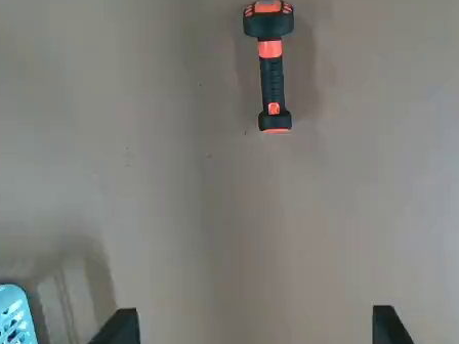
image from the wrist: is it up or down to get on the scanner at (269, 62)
up
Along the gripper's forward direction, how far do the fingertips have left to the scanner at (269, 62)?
0.403 meters
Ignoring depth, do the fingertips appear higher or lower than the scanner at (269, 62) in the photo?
lower
